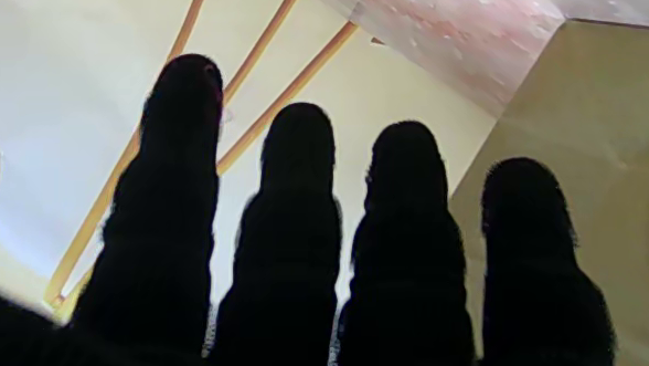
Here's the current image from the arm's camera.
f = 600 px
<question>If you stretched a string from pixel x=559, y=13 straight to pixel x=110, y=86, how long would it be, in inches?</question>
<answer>Estimated: 18.4 in.</answer>
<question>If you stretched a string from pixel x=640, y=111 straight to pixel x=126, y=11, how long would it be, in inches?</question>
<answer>Estimated: 20.5 in.</answer>
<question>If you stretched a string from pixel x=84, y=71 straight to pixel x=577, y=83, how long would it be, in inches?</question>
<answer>Estimated: 19.8 in.</answer>
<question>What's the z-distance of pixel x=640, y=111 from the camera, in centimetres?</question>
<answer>It's 22.6 cm away.</answer>
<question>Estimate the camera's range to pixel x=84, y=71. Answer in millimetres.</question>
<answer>Pixel x=84, y=71 sits about 604 mm away.</answer>
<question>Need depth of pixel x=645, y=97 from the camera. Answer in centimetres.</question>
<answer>Looks like 22.6 cm.</answer>
